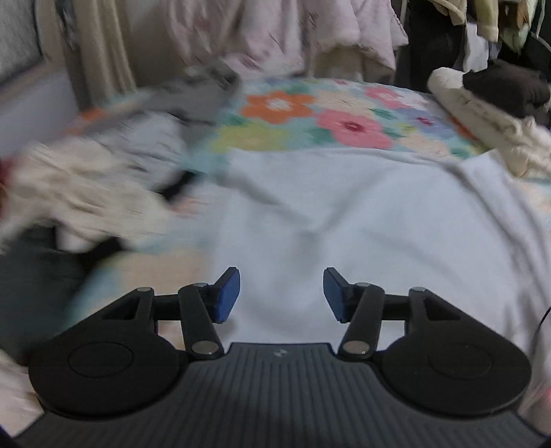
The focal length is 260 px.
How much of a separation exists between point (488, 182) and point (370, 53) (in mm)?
666

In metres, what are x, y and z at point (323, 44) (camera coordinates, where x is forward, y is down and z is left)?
(0.663, -0.521, -0.136)

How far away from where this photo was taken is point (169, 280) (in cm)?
25.7

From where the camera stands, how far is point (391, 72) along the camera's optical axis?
825 mm

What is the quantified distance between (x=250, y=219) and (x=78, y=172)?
0.27 metres

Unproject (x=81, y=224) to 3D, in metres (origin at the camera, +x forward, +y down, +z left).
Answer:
(0.267, 0.014, 0.260)

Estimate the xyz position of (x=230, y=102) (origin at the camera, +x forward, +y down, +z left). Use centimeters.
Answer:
(56.9, -26.7, 11.5)

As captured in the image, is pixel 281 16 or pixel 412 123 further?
pixel 281 16

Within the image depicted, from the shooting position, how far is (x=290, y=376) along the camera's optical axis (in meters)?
0.05

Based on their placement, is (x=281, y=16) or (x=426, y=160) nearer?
(x=426, y=160)

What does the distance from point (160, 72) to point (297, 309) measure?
1.30 m

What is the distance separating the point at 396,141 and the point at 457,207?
0.20 meters

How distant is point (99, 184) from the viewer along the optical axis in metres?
0.30

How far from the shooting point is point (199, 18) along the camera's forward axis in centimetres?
68.7

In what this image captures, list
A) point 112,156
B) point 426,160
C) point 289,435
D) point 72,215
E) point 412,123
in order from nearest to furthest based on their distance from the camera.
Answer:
point 289,435
point 72,215
point 112,156
point 426,160
point 412,123

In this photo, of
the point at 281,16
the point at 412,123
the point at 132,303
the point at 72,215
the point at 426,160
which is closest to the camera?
the point at 132,303

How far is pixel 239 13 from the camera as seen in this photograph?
0.63 metres

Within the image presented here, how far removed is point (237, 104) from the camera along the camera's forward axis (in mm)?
568

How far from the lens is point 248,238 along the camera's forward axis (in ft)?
0.97

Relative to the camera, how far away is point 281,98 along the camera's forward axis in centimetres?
58.7

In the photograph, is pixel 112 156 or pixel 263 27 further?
pixel 263 27

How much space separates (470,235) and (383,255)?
0.548 feet

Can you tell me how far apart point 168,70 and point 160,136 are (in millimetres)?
941
